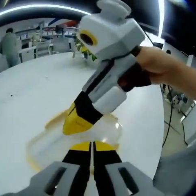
The distance from the surface at 27,142 to the surface at 144,50 is 290 millimeters.
The distance between the camera and the surface at 115,119 comes out to 270 millimeters.
The surface at 27,142 has a depth from the camera of 141 millimeters.
The vector from the surface at 117,45 to the surface at 115,119 has a length of 235 millimeters.
The photo places the surface at 144,50 at a depth of 77 millimeters.
Seen from the camera, of the surface at 27,121 and the surface at 117,45 the further one is the surface at 27,121.
